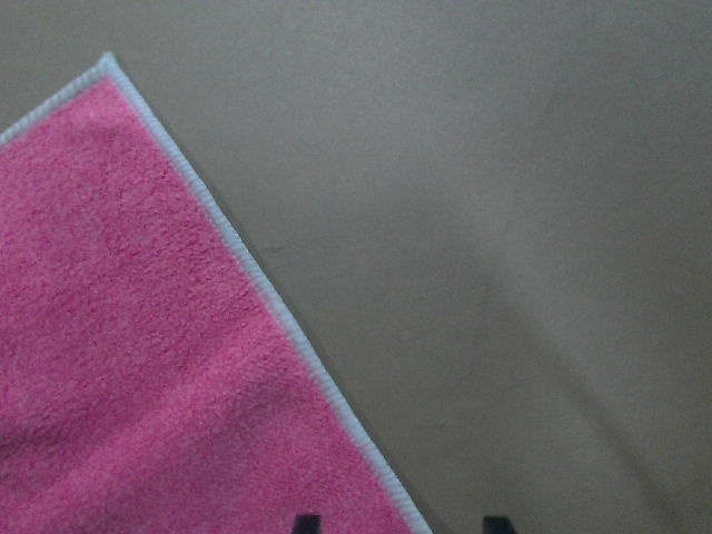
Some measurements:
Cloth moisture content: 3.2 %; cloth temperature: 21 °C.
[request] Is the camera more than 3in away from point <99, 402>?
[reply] yes
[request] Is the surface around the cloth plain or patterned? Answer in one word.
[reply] Plain
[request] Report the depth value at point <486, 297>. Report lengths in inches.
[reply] 7.6in
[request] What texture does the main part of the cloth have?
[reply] Soft, fuzzy pile
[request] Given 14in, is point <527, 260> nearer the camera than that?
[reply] yes
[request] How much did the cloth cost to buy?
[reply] The photo can't tell us how much the cloth cost.
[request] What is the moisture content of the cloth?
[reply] The cloth's moisture content is 3.2 %.
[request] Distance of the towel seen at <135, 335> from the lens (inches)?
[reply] 8.0in
